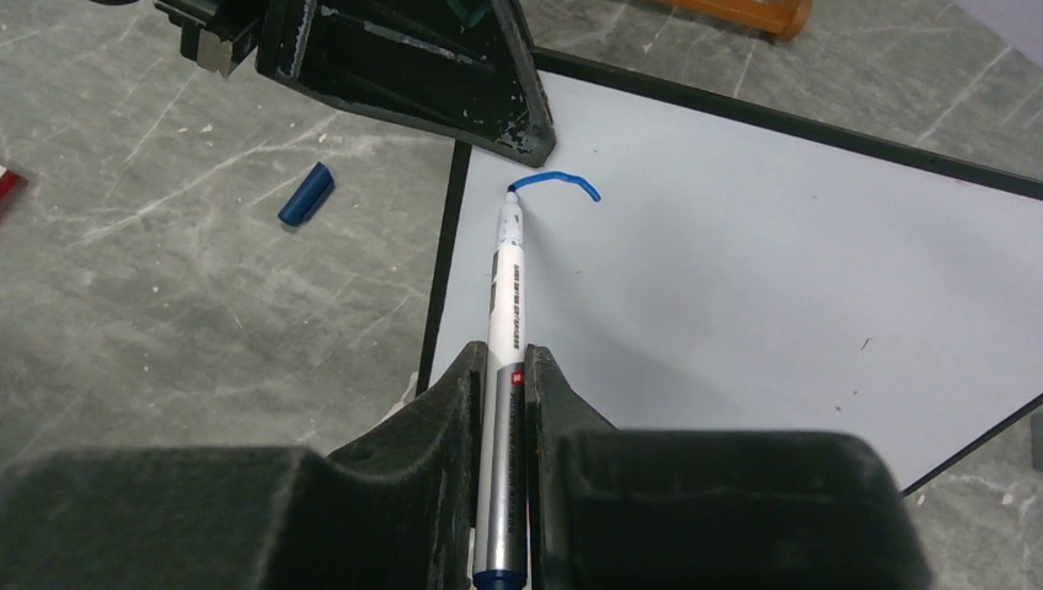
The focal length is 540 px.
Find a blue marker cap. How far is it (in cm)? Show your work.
Pixel: (305, 202)
Edge pixels: (288, 224), (328, 171)
Size in the image = sqrt((328 - 288)^2 + (224 - 171)^2) = 66 px
Real size ≈ 4.0 cm
Distance = focal length * real size / size in the image = 540 * 4.0 / 66 = 32.7 cm
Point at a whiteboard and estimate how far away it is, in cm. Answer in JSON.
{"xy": [791, 285], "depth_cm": 21.3}
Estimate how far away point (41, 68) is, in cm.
31.2
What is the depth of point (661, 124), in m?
0.17
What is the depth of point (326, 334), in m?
0.31
